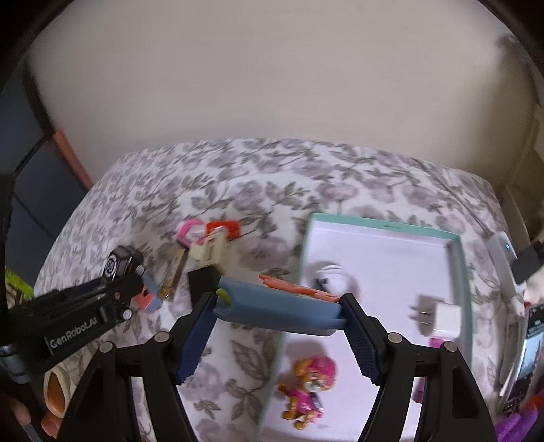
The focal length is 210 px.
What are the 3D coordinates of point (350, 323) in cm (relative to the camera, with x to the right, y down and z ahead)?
(3.7, 4.2, 9.3)

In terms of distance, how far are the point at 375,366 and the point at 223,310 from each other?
0.242 ft

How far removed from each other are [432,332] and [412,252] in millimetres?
121

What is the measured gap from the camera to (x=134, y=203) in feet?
1.41

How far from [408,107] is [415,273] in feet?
1.13

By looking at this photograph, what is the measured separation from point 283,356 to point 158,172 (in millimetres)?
530

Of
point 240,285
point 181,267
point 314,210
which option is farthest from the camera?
point 314,210

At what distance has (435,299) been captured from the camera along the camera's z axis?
0.21 m

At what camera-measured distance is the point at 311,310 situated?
9.9cm

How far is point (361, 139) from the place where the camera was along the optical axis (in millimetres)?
406

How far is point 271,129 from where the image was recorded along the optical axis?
46.3 centimetres

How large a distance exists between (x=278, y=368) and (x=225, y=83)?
57.9cm

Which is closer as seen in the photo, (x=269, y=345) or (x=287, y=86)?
(x=269, y=345)

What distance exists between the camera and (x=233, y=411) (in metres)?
0.18

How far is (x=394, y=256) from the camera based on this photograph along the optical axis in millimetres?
255

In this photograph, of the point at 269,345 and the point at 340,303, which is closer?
the point at 340,303

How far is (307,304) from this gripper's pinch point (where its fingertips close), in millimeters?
33

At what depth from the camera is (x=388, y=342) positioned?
6.7 cm

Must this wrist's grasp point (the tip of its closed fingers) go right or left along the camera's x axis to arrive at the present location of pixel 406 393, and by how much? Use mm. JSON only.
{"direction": "right", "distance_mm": 39}

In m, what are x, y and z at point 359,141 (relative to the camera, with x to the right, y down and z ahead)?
(0.191, -0.222, 0.412)

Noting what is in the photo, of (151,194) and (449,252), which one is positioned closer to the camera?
(449,252)

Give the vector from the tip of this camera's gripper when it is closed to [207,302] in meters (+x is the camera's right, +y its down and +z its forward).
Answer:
(-0.035, -0.005, -0.031)

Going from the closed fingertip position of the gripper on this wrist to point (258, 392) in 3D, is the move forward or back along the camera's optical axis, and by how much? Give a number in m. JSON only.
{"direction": "forward", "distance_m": 0.061}

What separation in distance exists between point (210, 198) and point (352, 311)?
0.35m

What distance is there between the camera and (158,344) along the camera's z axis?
6.5 centimetres

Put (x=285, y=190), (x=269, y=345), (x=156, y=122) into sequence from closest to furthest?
(x=269, y=345) → (x=285, y=190) → (x=156, y=122)

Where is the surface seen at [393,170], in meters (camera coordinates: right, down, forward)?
(0.232, -0.136, 0.352)
